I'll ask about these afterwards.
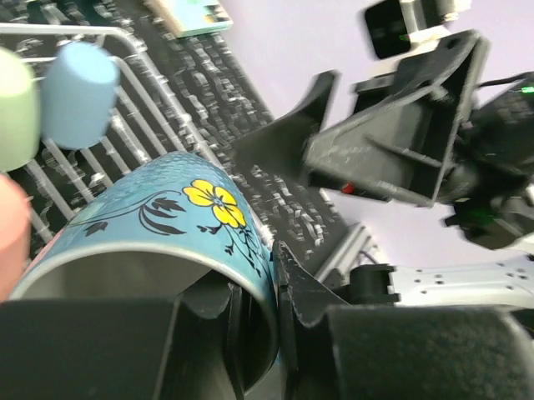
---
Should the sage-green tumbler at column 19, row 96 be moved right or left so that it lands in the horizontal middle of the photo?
Right.
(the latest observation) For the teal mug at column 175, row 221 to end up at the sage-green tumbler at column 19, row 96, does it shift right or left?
Left.
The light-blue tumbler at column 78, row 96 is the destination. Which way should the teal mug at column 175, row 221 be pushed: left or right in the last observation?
Left.
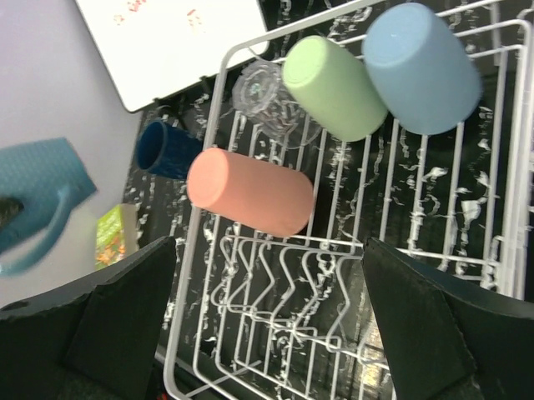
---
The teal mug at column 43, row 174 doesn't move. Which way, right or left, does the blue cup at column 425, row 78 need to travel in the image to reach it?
Left.
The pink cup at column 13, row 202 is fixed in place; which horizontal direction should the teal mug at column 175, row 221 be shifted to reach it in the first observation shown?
Left.
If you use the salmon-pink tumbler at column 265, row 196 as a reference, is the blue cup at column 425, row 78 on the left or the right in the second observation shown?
Right.
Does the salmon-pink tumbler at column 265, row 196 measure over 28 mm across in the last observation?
Yes.
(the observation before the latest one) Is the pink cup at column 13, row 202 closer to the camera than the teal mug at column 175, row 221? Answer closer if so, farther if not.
Farther.
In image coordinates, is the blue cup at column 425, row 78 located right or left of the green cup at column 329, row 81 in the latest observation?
Right.
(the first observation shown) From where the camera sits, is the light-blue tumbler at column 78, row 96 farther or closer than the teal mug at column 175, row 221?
Farther.
